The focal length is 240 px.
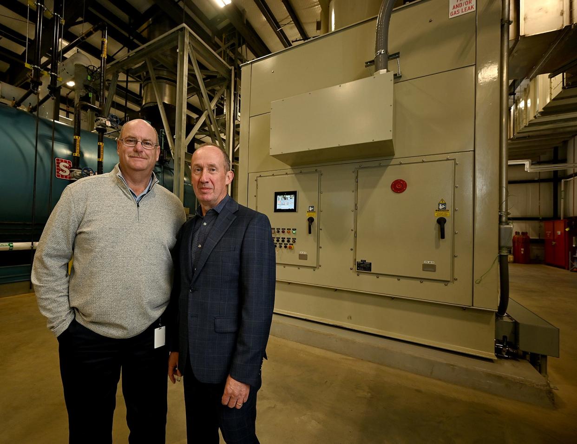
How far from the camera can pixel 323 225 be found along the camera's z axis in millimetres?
2393

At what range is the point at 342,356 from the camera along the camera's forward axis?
216 cm

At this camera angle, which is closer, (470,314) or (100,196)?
(100,196)

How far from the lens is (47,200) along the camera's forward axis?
3543 millimetres

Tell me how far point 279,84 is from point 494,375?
3151 mm

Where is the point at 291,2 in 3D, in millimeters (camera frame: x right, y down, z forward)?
(51, -3234, 3590)

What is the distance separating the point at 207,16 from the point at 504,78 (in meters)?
4.27

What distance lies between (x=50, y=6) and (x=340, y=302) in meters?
5.10

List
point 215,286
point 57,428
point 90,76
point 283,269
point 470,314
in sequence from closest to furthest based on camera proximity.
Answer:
point 215,286, point 57,428, point 470,314, point 283,269, point 90,76

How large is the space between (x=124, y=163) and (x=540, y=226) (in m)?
12.4

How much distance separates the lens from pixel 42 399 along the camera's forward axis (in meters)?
1.56

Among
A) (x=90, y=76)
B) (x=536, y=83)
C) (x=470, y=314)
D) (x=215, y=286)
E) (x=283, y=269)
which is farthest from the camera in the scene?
(x=536, y=83)

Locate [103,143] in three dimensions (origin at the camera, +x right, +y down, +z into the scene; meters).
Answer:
(-2.93, -1.24, 3.87)

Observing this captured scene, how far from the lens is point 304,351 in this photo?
2.24 meters

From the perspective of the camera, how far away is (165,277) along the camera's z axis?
106cm

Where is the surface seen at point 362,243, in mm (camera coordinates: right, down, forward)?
(673, 194, 2215)

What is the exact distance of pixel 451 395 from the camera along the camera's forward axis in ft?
5.55

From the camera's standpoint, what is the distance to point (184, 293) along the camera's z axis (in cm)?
96

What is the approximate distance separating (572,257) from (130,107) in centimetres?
1380

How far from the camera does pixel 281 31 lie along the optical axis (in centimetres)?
409

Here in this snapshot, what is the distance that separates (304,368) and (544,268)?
9732 mm

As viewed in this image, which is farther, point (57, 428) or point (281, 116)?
point (281, 116)
